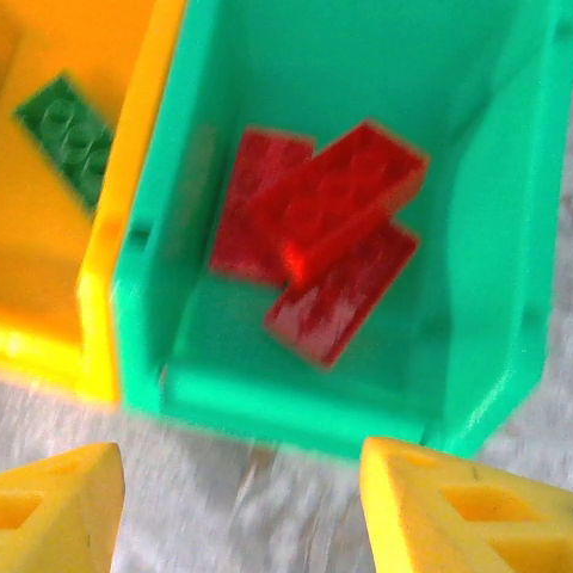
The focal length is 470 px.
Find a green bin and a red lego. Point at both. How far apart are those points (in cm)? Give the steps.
Green bin: pixel (469, 78), depth ≈ 19.6 cm
Red lego: pixel (319, 319), depth ≈ 18.2 cm
Gap in the image plane ≈ 12.1 cm
Depth gap = 19.6 - 18.2 = 1.4 cm
Total distance = √(gap in the image plane² + depth gap²) = √(12.1² + 1.4²) = 12.2 cm
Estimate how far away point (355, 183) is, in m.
0.17
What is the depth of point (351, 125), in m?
0.22
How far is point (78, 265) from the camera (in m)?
0.22
